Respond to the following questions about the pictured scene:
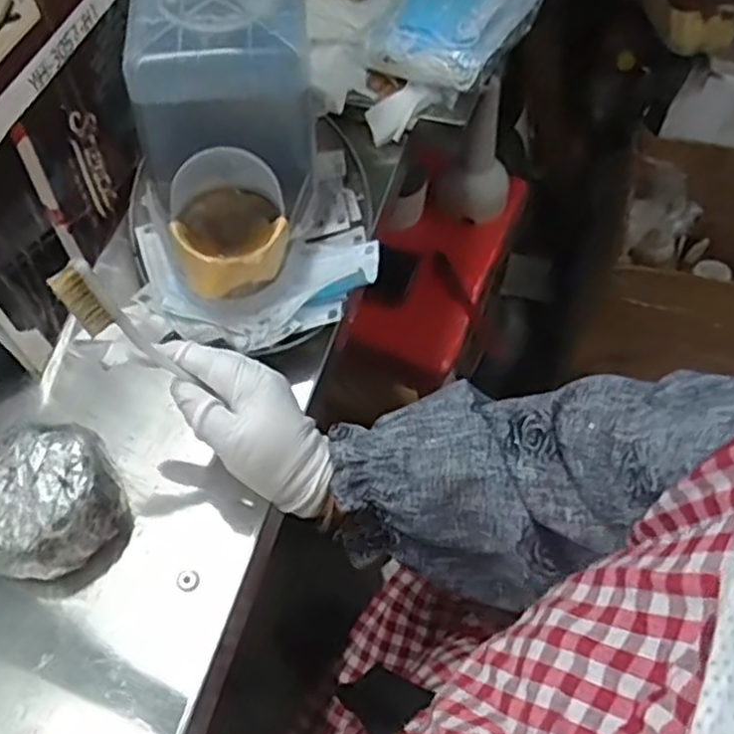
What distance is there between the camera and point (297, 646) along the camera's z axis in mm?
1148

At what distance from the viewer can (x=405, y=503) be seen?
44.5 centimetres

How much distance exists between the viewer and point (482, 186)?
952 mm

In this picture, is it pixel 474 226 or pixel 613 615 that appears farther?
pixel 474 226

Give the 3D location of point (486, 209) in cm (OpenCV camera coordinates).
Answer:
(15.1, -20.3, 96.5)

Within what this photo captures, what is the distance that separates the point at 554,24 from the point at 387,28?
0.66 m

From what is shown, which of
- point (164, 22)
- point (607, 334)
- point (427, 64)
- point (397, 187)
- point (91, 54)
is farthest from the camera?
point (607, 334)

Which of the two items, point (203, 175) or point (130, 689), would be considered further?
point (130, 689)

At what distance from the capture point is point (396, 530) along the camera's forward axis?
463 millimetres

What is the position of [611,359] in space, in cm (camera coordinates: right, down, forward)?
(37.0, -1.3, 118.0)

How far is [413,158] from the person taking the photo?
3.106 ft

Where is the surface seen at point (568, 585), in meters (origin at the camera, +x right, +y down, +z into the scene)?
(0.091, 0.099, 0.355)

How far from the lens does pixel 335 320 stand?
54.1 cm

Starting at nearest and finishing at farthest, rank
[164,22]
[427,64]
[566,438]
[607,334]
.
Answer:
1. [566,438]
2. [164,22]
3. [427,64]
4. [607,334]

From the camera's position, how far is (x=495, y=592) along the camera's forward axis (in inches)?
18.92

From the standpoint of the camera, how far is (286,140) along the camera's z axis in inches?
22.26

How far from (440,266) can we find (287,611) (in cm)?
58.8

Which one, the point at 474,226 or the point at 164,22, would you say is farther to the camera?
the point at 474,226

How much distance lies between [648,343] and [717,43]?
0.43 m

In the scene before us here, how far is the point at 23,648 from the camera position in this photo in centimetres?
76.9

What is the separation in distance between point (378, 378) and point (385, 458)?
1.503ft

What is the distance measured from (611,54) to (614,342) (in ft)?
1.70

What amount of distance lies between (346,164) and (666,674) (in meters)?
0.50
